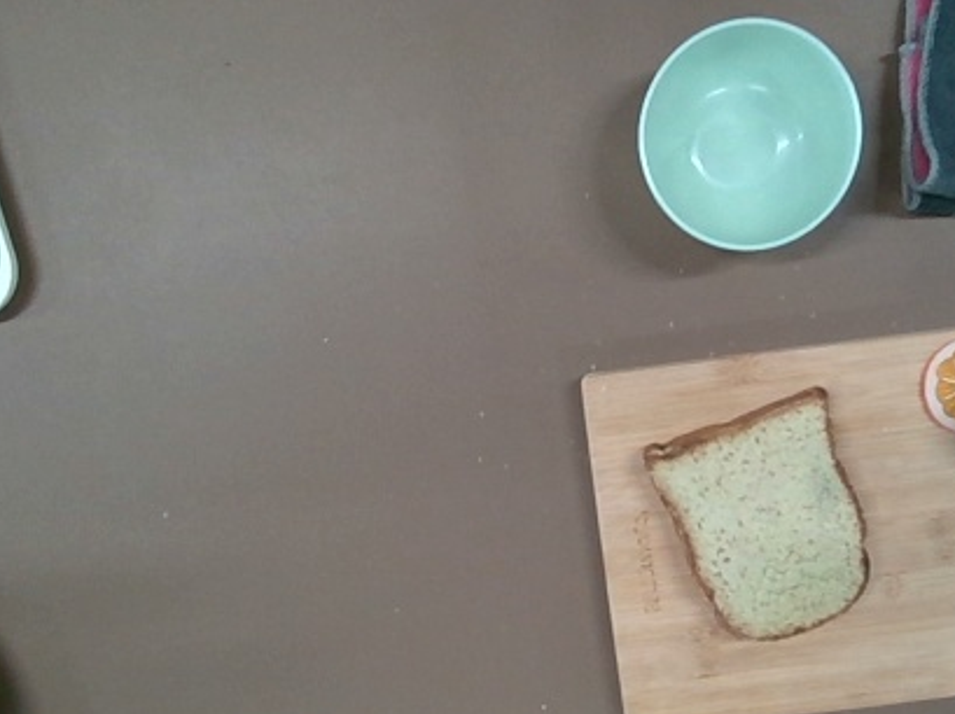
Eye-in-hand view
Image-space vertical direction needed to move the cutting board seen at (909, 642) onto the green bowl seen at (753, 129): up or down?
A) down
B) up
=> B
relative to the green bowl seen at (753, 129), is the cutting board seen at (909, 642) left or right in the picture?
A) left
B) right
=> B
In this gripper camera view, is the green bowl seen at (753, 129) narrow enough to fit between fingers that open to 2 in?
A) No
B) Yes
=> A
